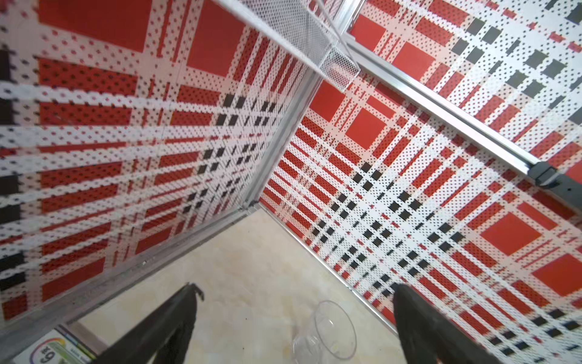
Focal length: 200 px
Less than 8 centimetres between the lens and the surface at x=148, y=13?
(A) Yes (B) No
(B) No
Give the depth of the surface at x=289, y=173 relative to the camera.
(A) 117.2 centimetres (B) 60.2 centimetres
(B) 60.2 centimetres
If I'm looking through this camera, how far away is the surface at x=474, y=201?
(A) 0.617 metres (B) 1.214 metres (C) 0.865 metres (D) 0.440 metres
(D) 0.440 metres
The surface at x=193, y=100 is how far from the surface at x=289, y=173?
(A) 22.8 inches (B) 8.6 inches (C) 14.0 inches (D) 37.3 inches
(C) 14.0 inches
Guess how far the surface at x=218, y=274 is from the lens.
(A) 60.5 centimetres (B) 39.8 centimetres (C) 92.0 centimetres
(B) 39.8 centimetres
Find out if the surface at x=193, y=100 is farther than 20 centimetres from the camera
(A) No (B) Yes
(B) Yes
